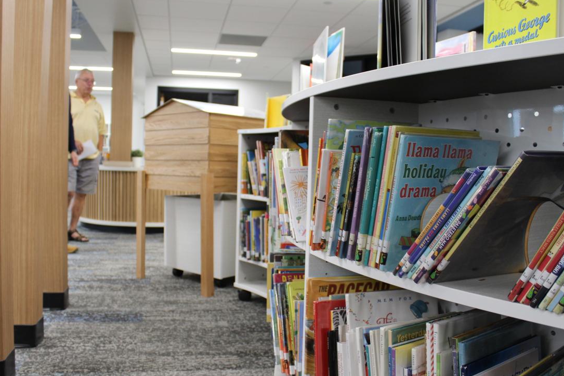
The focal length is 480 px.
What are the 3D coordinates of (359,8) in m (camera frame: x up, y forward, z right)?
(2.20, 5.98, 0.94)

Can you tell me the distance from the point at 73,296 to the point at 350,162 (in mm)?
2402

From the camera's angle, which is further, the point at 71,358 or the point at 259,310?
the point at 259,310

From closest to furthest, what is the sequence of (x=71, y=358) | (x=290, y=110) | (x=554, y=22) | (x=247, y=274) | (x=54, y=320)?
(x=554, y=22)
(x=290, y=110)
(x=71, y=358)
(x=54, y=320)
(x=247, y=274)

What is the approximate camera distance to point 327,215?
42.4 inches

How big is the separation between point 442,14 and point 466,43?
5.19m

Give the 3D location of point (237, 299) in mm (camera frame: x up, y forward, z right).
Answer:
(-660, 2841, -260)

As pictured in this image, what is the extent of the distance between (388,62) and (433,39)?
0.10m

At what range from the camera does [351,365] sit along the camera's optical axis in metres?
0.99

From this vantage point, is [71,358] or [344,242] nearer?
[344,242]

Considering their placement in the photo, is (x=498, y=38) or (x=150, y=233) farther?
(x=150, y=233)

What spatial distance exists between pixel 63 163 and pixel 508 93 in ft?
7.25

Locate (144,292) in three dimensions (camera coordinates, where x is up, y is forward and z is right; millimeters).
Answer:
(-646, 2975, -850)

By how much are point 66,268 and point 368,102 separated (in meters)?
2.06

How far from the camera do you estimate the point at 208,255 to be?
2.86 metres

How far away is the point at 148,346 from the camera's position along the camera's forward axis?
6.81ft

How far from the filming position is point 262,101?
36.0ft

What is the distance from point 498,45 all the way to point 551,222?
316 mm

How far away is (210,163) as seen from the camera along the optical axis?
2.83 metres

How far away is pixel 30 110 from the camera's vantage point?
207 centimetres

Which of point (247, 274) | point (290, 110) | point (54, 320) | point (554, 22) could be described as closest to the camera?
point (554, 22)

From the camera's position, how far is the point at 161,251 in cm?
461

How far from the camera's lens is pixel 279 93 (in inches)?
443
